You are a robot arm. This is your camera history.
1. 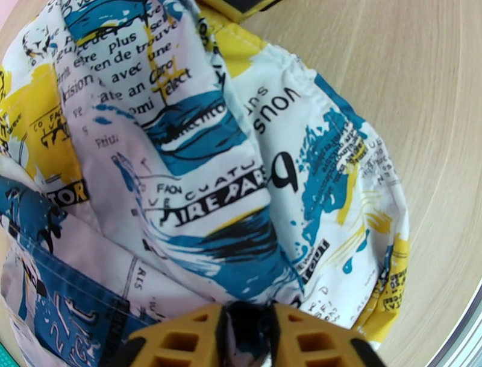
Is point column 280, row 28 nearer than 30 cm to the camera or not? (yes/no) yes
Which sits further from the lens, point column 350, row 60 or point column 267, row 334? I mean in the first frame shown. point column 350, row 60
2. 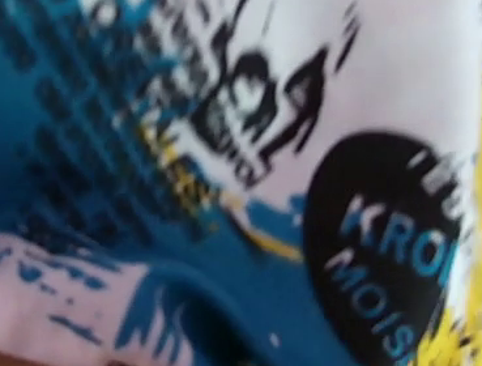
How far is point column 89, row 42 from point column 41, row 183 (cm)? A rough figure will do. 2
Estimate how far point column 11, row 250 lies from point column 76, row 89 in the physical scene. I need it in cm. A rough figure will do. 3
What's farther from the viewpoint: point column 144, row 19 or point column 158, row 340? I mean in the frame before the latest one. point column 144, row 19
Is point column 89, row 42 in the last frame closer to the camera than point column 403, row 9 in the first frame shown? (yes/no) yes
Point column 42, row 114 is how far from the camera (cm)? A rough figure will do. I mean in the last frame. 8
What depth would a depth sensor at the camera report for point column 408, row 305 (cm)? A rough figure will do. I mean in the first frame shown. 13
